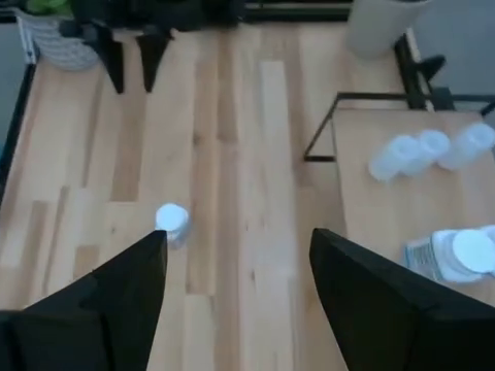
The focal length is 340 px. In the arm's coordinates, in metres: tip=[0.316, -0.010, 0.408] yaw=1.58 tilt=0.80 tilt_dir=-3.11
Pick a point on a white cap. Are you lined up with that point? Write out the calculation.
White cap: at (474, 248)
Going straight down, the gripper lands at: (223, 325)
Error right in the picture ~ 0.219 m
Error up in the picture ~ 0.050 m
Picture right, in the arm's axes = (cos(yaw), sin(yaw)) = (cos(1.58), sin(1.58)) = (-0.009, 1.000)
Picture up, in the arm's axes = (-sin(yaw), cos(yaw)) = (-1.000, -0.009)
Move = error right * picture right + error up * picture up = 0.219 * (-0.009, 1.000) + 0.050 * (-1.000, -0.009) = (-0.052, 0.219) m
Goal = tip + move = (0.316, -0.010) + (-0.052, 0.219) = (0.264, 0.209) m
Length of the move = sqrt((-0.052)**2 + 0.219**2) = 0.225 m
Lined up (within 0.02 m)? 0.225 >= 0.02, so no
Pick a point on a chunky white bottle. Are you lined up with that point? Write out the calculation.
Chunky white bottle: at (398, 154)
Going straight down, the gripper lands at: (223, 325)
Error right in the picture ~ 0.187 m
Error up in the picture ~ 0.159 m
Picture right, in the arm's axes = (cos(yaw), sin(yaw)) = (cos(1.58), sin(1.58)) = (-0.009, 1.000)
Picture up, in the arm's axes = (-sin(yaw), cos(yaw)) = (-1.000, -0.009)
Move = error right * picture right + error up * picture up = 0.187 * (-0.009, 1.000) + 0.159 * (-1.000, -0.009) = (-0.161, 0.186) m
Goal = tip + move = (0.316, -0.010) + (-0.161, 0.186) = (0.155, 0.176) m
Length of the move = sqrt((-0.161)**2 + 0.186**2) = 0.246 m
Lined up (within 0.02 m)? 0.246 >= 0.02, so no
